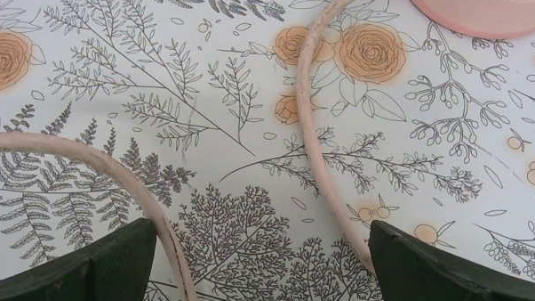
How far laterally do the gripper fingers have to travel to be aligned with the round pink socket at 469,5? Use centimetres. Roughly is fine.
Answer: right: 11
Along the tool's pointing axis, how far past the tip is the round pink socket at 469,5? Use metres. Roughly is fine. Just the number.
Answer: 0.11
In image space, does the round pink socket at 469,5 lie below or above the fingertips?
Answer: above
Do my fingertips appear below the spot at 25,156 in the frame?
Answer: yes
